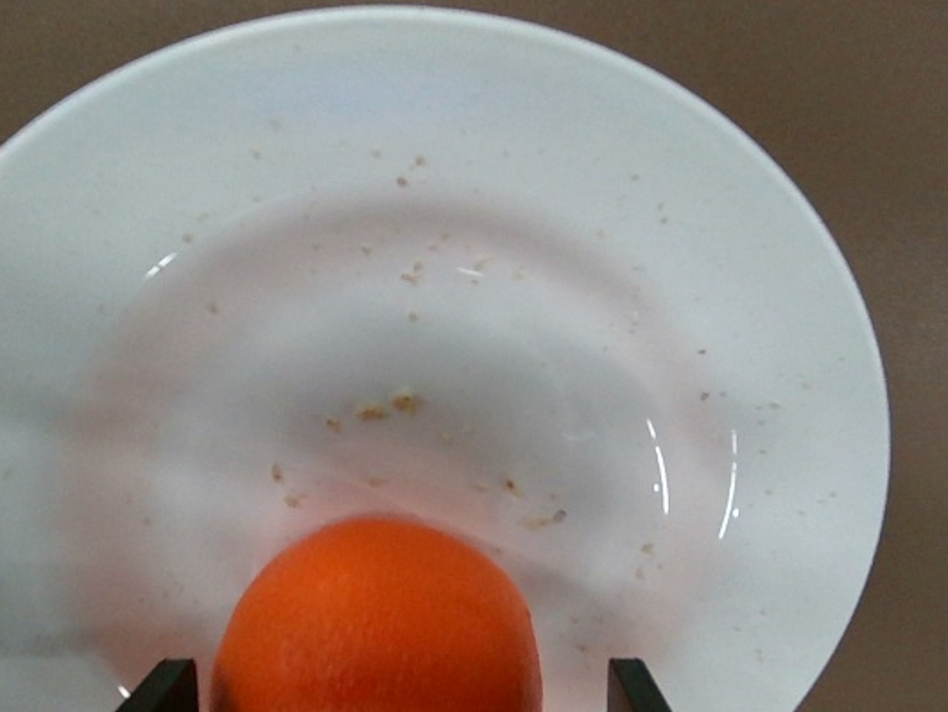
**Question:** fingertips to the orange under 1.5 cm? (yes/no)
**Answer:** No.

